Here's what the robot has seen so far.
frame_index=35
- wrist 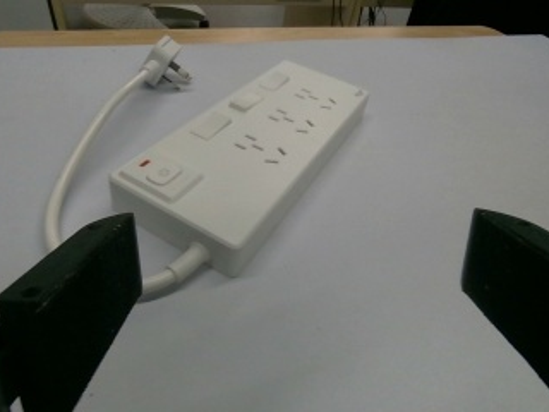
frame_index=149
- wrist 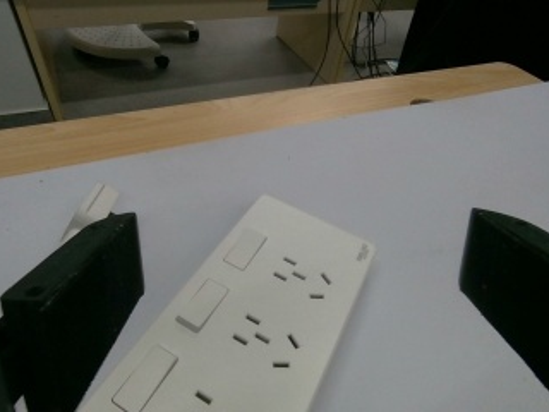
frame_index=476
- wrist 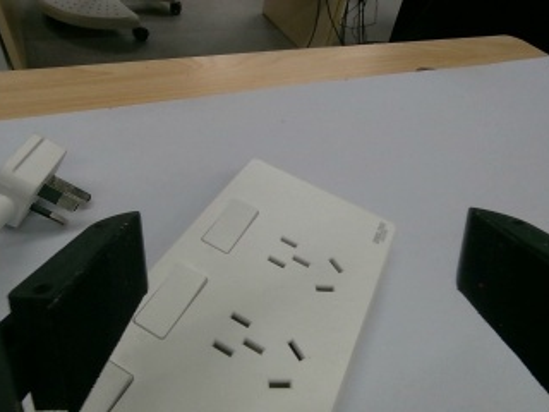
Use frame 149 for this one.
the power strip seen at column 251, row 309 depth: 19.6cm
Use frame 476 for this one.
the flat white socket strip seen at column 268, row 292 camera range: 15.0cm
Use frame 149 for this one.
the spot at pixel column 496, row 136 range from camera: 40.4cm
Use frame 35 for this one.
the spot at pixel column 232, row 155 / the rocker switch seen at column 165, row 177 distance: 4.6cm
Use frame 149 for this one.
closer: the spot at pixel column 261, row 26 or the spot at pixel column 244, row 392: the spot at pixel column 244, row 392
